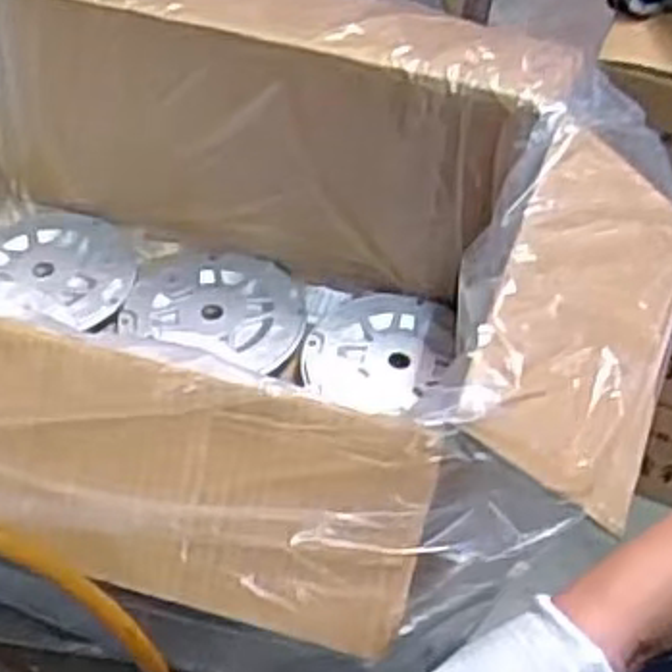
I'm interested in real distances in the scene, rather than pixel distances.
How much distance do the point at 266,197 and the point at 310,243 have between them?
0.049 metres

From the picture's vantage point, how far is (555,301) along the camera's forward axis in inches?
24.01

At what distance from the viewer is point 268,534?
0.559 metres

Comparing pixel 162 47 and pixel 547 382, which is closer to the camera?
pixel 547 382

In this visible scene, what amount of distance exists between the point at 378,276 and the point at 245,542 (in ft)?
1.128

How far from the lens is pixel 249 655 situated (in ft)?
1.960

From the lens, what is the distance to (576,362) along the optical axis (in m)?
0.605

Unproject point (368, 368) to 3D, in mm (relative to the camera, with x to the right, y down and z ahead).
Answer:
(23, 24, 804)

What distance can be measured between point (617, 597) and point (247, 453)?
19.7 cm

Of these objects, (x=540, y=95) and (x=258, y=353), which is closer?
(x=540, y=95)

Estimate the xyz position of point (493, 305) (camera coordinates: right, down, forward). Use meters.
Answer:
(0.082, -0.015, 0.591)

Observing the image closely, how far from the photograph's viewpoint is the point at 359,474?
555 mm

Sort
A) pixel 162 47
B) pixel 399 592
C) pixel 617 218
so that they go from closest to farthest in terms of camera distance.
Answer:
pixel 399 592, pixel 617 218, pixel 162 47

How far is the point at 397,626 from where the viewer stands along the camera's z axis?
552mm

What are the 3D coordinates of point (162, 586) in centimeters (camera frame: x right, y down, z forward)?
(-9.1, 13.1, 58.3)

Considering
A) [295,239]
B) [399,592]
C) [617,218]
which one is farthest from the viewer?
[295,239]

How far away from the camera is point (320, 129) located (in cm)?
77.8

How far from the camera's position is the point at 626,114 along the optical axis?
0.725 metres

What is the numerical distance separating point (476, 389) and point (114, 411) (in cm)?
18.2

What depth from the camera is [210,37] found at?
749 millimetres

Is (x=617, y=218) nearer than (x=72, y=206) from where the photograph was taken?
Yes

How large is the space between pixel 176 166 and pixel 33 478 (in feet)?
1.104

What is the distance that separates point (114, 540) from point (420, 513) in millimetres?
160
